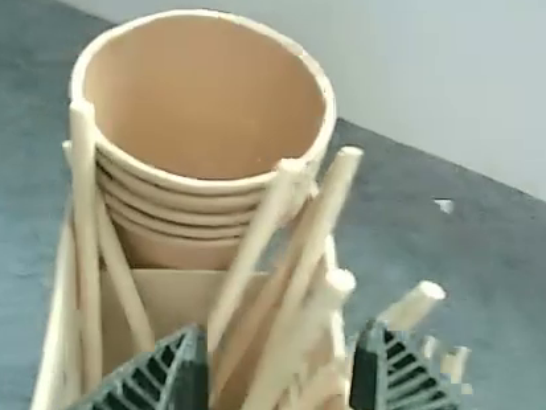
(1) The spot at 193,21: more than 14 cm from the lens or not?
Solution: yes
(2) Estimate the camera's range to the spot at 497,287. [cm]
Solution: Roughly 35.8 cm from the viewpoint.
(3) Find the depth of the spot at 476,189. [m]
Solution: Close to 0.411 m.
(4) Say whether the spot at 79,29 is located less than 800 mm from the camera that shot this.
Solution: yes
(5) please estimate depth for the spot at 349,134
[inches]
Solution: 17.4 in.
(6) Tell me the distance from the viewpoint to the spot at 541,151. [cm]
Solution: 39.0 cm or so.
